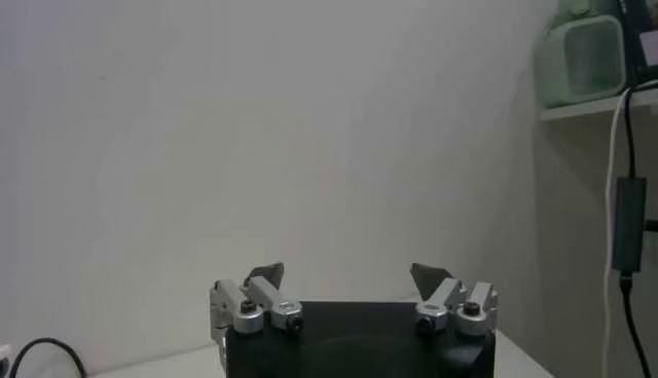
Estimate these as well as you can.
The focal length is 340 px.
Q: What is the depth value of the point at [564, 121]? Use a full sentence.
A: The z-distance from the camera to the point at [564, 121] is 24.0 in.
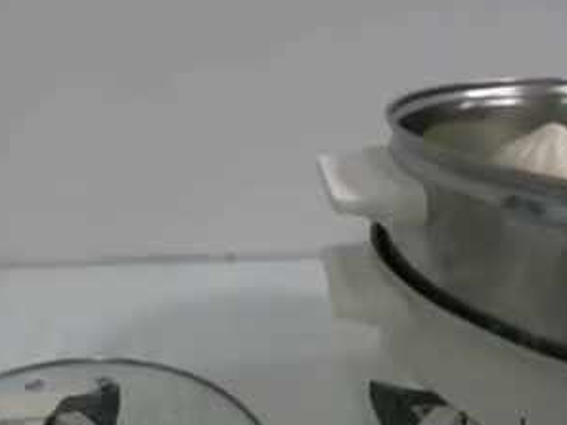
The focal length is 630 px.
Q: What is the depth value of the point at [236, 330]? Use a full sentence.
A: The z-distance from the camera to the point at [236, 330] is 22.1 in.
